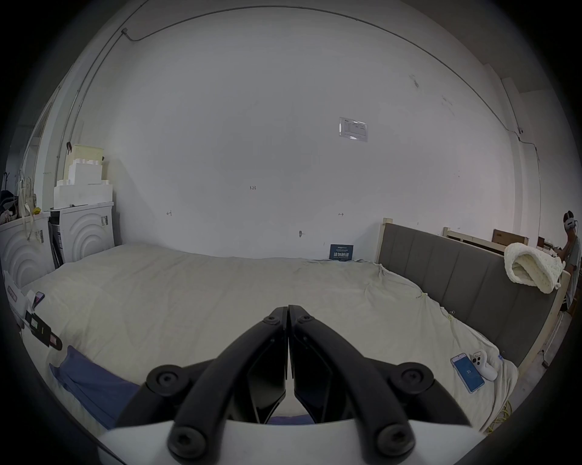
The point at <400, 141> is at a depth of 109.3 cm.
Measured from the camera, the point at <309, 198> is 113.7 cm away.
The camera sees the point at <255, 209> at a depth of 112.4 cm.
The camera is separated from the point at <425, 174> by 115.5 cm.
Along the camera's viewing axis, the point at <420, 175> is 115.4 cm out.
